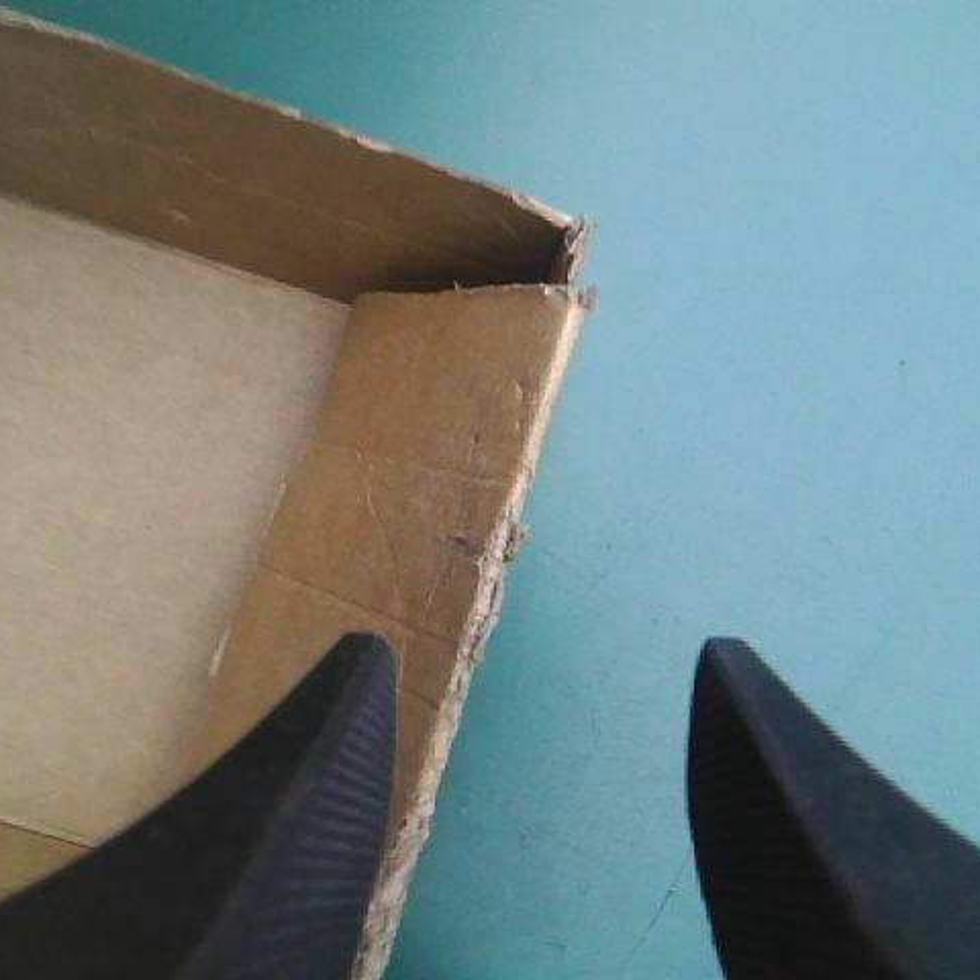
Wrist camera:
Q1. Report the distance the box at [84, 468] lies ahead of the fingertips along the gripper's heading. Answer in centimeters.
A1. 17.2 centimeters

Q2. Align with the box at [84, 468]: left or right?
A2. Left

